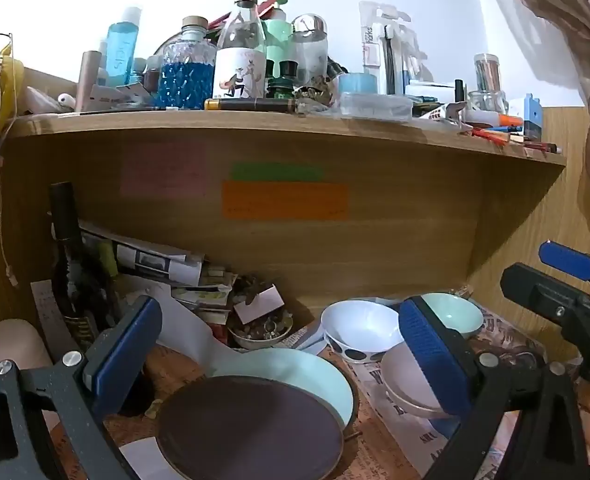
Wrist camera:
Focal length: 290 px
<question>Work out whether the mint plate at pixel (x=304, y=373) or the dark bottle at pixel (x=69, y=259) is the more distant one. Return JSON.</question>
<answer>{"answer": "mint plate"}</answer>
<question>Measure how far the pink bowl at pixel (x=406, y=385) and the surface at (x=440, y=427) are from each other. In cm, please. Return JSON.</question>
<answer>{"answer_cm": 9.0}</answer>
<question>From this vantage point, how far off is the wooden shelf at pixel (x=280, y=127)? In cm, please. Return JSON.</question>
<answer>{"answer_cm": 21.6}</answer>
